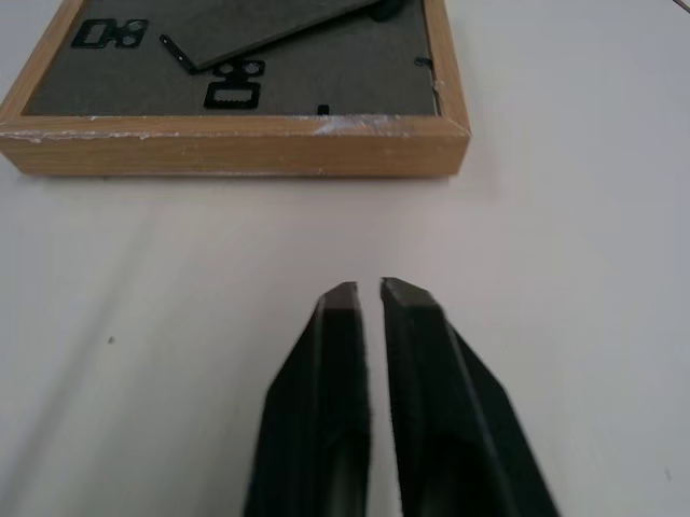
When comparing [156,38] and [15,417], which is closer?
[15,417]

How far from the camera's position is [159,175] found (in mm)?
154

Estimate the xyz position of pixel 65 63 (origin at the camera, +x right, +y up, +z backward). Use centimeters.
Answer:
(-10.5, 7.5, -16.1)

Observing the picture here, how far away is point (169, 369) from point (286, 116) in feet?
0.289

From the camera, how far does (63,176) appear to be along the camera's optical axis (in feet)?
0.528

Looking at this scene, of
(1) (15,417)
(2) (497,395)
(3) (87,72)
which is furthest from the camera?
(3) (87,72)

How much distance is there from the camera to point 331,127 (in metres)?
0.140

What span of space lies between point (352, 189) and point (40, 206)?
114 millimetres

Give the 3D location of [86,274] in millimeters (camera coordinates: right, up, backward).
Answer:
(-82, -5, -138)

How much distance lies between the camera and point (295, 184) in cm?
15.8

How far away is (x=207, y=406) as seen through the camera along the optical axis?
0.116m

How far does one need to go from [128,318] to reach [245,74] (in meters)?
0.094

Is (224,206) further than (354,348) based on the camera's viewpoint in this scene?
Yes

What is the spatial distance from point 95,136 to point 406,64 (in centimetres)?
11.2

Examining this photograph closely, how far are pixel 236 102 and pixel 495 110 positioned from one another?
106mm

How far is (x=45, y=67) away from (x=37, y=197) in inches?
1.94

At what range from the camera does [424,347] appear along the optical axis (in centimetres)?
6.9

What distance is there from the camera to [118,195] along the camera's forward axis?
0.156 metres

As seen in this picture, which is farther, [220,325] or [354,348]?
[220,325]

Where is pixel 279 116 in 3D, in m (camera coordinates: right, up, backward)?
(-0.020, 0.048, -0.143)

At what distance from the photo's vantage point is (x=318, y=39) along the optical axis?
0.165 metres

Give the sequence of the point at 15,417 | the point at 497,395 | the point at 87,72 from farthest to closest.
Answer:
the point at 87,72
the point at 15,417
the point at 497,395

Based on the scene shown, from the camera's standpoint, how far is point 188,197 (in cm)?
15.5
